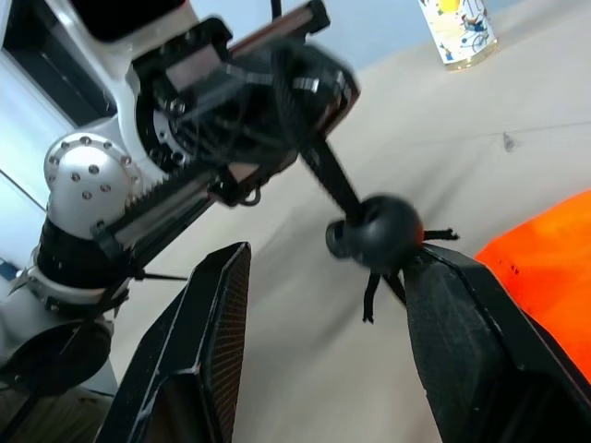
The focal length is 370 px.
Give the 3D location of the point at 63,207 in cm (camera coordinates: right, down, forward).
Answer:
(-14.1, -0.9, 22.1)

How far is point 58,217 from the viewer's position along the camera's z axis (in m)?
0.225

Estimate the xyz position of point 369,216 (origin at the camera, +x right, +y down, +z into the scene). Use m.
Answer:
(0.019, -0.001, 0.093)

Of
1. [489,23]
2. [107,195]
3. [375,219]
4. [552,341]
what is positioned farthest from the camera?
[489,23]

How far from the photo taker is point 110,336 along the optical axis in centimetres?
29.2

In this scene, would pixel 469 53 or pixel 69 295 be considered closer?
pixel 69 295

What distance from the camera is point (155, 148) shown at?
15.5 cm

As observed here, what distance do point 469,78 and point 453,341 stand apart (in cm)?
47.1

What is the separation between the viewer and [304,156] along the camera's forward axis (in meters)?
0.085

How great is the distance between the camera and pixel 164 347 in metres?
0.061

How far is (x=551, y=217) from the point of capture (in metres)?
0.184

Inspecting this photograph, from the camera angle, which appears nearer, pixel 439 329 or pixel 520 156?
pixel 439 329

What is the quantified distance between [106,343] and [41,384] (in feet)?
0.157

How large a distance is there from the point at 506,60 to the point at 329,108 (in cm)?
45.4

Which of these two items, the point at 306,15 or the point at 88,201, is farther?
the point at 88,201

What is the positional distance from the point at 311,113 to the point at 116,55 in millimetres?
98

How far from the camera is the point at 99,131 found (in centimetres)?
21.1

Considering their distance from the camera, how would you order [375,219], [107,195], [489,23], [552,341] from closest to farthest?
1. [552,341]
2. [375,219]
3. [107,195]
4. [489,23]

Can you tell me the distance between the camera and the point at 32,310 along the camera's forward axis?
0.257 meters

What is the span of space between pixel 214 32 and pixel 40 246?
0.207 meters

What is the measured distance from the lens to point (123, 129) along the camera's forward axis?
0.518 ft

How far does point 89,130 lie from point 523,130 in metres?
0.329

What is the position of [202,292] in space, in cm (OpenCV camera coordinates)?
(-1.8, 1.4, 7.1)
